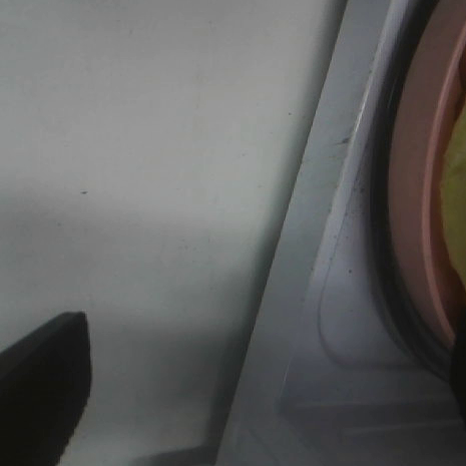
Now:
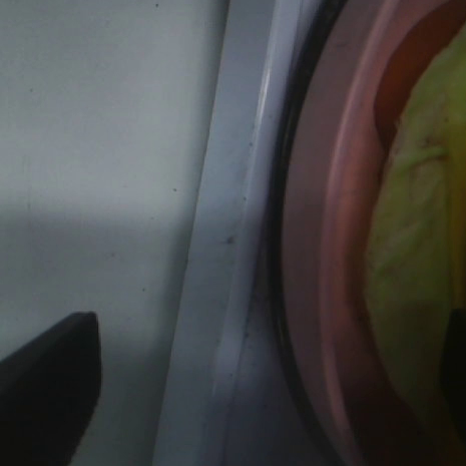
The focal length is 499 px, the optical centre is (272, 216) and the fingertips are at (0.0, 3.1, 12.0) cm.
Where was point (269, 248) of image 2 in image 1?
[373, 147]
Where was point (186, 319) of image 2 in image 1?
[301, 201]
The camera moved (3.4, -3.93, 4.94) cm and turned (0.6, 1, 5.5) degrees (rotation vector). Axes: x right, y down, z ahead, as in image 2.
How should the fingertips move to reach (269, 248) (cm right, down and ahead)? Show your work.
Match in image 1: (373, 147)
Lens distortion: small
With the camera's turn undone = (373, 147) rotated by (-0.6, -1, -5.5) degrees = (357, 144)
Disparity in y = 144 - 248 = -104 px
Pixels from centre = 144 - 216 = -72 px
Depth = (focal length * move down - pixels from centre * move ahead) / disparity = (499 * (-3.93) - (-72) * 4.94) / (-104) = (-1961.07 - (-355.68)) / (-104) = -1605.39 / (-104) = 15.4 cm
Right of the camera = (x - centre x) * depth / focal length = (269 - 272) * 15.4 / 499 = -0.1 cm
Down from the camera = (y - centre y) * depth / focal length = (248 - 216) * 15.4 / 499 = 1.0 cm
From the fingertips = (right, down, depth) - fingertips = (-0.1, 1.0, 15.4) - (0.0, 3.1, 12.0) = (-0.1, -2.1, 3.4) cm
Is that point where the fingertips would close? no
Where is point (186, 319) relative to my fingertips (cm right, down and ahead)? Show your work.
Match in image 1: (301, 201)
Lens distortion: small
With the camera's turn undone = (301, 201) rotated by (-0.6, -1, -5.5) degrees = (291, 204)
Disparity in y = 204 - 319 = -115 px
Pixels from centre = 204 - 216 = -12 px
Depth = (focal length * move down - pixels from centre * move ahead) / disparity = (499 * (-3.93) - (-12) * 4.94) / (-115) = (-1961.07 - (-59.28)) / (-115) = -1901.79 / (-115) = 16.5 cm
Right of the camera = (x - centre x) * depth / focal length = (186 - 272) * 16.5 / 499 = -2.8 cm
Down from the camera = (y - centre y) * depth / focal length = (319 - 216) * 16.5 / 499 = 3.4 cm
From the fingertips = (right, down, depth) - fingertips = (-2.8, 3.4, 16.5) - (0.0, 3.1, 12.0) = (-2.8, 0.3, 4.5) cm
Is that point where the fingertips would close? no
